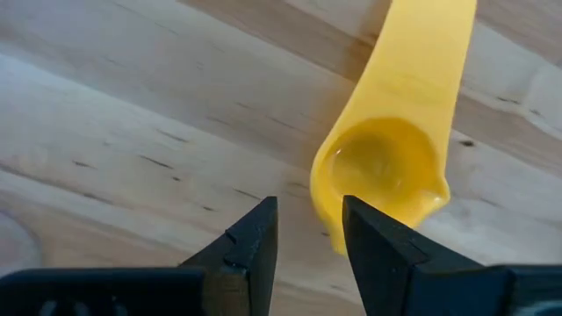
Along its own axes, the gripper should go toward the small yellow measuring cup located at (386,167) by 3.5 cm to the right and 0.7 cm up.
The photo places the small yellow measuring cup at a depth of 12.9 cm.
